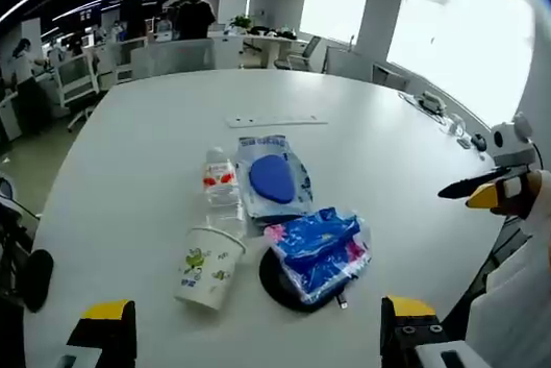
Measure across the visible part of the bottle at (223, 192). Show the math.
Real size ≈ 4.8 cm
Opposite edges: (205, 194), (239, 191)
Size in pixels = √((239 − 205)² + (194 − 191)²) = 34 px
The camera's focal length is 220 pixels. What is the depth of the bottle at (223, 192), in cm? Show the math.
Distance = focal length × real size ÷ size in pixels = 220 × 4.8 ÷ 34 = 31.1 cm
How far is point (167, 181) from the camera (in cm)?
37.2
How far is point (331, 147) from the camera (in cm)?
50.6
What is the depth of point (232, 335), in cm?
22.1
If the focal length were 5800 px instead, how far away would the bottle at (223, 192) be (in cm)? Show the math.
Distance = focal length × real size ÷ size in pixels = 5800 × 4.8 ÷ 34 = 818.8 cm
